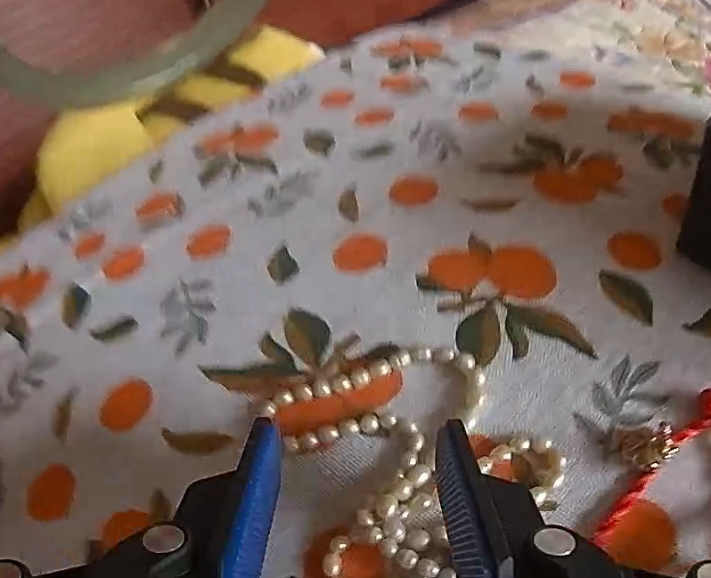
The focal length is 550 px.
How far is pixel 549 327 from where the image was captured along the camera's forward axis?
16.7 cm

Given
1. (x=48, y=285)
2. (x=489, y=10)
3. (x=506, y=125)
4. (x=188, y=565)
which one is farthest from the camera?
(x=489, y=10)

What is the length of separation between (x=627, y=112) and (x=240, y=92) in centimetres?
37.5

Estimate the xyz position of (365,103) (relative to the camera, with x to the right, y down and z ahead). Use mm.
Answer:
(6, -102, 289)

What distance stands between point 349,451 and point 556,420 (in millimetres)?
59

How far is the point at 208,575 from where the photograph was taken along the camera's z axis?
2.57 inches

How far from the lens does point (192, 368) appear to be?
17.9 centimetres

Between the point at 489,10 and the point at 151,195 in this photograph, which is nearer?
the point at 151,195

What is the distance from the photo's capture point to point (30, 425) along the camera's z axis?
0.559 feet

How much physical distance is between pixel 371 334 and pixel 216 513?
10.4cm

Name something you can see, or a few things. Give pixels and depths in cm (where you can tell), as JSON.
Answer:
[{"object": "bed", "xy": [200, 253], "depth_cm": 22.1}, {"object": "pearl strand", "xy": [404, 492]}]

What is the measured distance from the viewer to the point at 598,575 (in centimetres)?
6.8

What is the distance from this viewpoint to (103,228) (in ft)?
0.814

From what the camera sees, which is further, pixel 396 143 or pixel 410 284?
pixel 396 143

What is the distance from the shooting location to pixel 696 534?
0.111 m

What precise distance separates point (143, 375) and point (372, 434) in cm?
8.5

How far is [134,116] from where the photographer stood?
0.454 m

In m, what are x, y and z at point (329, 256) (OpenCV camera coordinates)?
(-0.010, -0.012, 0.206)
